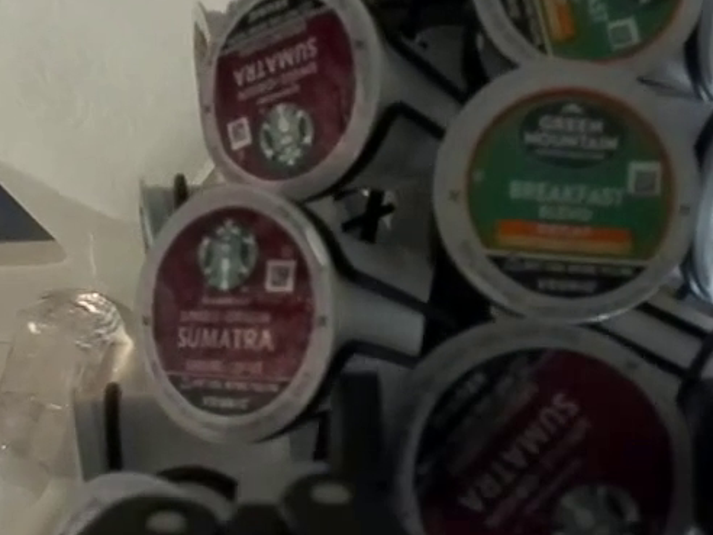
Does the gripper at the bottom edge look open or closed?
Its dark fingertips look slightly apart, so it seems to be at least partly open, though most of it is out of view.
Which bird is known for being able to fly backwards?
The hummingbird
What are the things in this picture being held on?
They sit in a black wire rack, with a pale surface behind it.
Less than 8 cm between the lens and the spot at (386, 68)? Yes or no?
No
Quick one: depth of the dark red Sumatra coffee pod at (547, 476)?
About 16.5 cm.
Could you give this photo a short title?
Coffee pods on a wire rack
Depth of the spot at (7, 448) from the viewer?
I'd estimate 66.9 cm.
